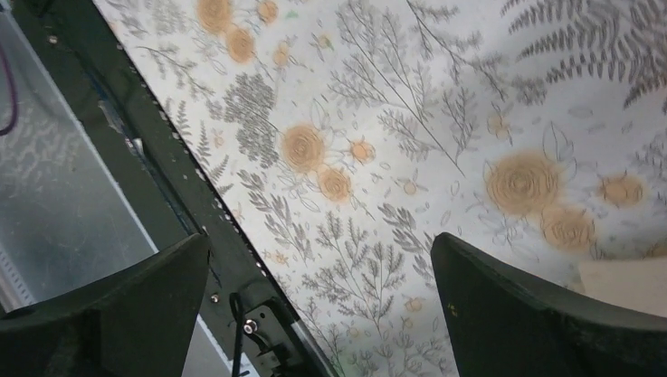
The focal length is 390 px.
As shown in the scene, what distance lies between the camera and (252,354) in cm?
41.2

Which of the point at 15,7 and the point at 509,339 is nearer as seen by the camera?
the point at 509,339

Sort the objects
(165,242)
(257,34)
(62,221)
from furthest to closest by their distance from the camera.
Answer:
(62,221) → (165,242) → (257,34)

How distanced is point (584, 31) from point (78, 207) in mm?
564

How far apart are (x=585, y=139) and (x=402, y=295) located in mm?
176

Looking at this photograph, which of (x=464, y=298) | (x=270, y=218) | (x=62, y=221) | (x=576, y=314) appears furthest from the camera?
(x=62, y=221)

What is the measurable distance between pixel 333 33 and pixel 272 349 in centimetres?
30.6

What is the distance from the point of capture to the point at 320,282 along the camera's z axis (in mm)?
362

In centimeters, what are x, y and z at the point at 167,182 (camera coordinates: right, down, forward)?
(-18.0, -0.7, 41.9)

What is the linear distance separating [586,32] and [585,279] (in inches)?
6.00

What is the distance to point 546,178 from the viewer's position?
0.26 meters

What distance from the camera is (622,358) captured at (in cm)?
5.6

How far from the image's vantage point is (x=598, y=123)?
0.797ft

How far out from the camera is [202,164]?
0.39 metres

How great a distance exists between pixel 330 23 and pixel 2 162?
56.0 cm

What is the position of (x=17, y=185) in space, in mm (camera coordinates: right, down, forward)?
(-465, -4, 556)

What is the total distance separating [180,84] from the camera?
1.245ft

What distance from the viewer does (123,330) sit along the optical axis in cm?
8.4

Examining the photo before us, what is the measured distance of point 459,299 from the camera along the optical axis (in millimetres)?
121

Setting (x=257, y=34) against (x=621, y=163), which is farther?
(x=257, y=34)

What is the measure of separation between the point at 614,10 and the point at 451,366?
27.5cm

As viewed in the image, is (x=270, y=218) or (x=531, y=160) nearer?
(x=531, y=160)

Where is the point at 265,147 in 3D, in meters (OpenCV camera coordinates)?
(-0.062, -0.037, 0.353)
